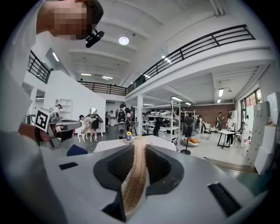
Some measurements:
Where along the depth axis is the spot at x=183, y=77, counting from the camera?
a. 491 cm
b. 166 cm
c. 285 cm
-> b
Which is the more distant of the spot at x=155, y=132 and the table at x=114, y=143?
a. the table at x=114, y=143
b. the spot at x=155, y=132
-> b
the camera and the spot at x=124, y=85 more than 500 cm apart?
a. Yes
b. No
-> a
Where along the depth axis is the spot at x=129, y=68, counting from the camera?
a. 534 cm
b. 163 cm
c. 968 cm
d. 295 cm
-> a
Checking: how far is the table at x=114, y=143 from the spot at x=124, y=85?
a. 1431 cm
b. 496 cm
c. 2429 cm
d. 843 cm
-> d
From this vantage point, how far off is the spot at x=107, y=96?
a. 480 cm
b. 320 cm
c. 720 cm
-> a
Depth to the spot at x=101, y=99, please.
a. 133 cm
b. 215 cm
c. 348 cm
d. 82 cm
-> c
